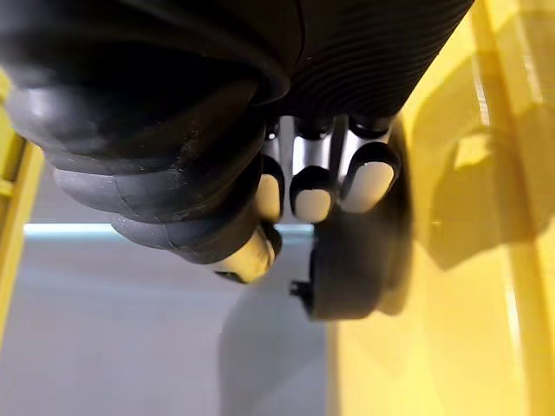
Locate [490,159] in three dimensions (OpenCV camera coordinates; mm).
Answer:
(72, -21, 85)

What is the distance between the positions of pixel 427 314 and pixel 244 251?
0.299 ft

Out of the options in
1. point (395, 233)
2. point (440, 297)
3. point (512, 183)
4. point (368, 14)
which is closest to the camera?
point (368, 14)

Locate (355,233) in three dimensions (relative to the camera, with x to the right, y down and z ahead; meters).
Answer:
(0.052, 0.008, 0.160)

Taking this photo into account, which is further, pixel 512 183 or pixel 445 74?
pixel 445 74

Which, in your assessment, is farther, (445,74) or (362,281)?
(362,281)

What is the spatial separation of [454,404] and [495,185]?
84 millimetres

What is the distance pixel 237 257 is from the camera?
0.293 ft

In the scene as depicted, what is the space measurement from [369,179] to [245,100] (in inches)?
2.56

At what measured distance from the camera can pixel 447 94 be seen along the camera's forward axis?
10.9cm

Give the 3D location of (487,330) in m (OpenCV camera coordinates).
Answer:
(0.070, 0.036, 0.084)

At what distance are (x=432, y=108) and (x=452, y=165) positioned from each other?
34 mm

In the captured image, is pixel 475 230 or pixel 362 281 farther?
pixel 362 281

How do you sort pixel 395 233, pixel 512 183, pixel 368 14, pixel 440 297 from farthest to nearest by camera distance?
pixel 395 233 > pixel 440 297 > pixel 512 183 > pixel 368 14

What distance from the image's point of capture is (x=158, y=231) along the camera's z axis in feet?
0.223

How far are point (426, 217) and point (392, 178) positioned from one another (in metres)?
0.036

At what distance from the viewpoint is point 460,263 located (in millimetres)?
100

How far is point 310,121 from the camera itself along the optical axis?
100 mm

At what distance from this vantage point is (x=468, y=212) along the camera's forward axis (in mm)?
95

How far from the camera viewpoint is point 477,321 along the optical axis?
8.9cm

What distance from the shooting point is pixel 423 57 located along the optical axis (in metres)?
0.067

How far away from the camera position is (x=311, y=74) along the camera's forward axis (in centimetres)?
7.0

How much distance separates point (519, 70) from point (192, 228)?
0.344 ft
